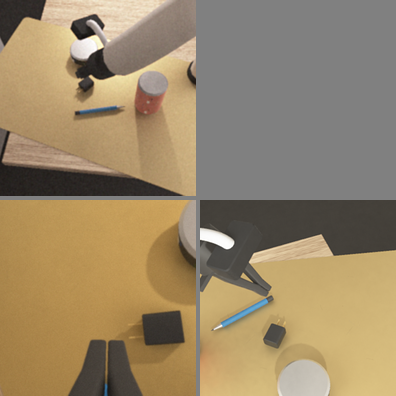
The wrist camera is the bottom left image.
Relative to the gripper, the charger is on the right.
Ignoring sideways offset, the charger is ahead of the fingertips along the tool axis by 0.071 metres.
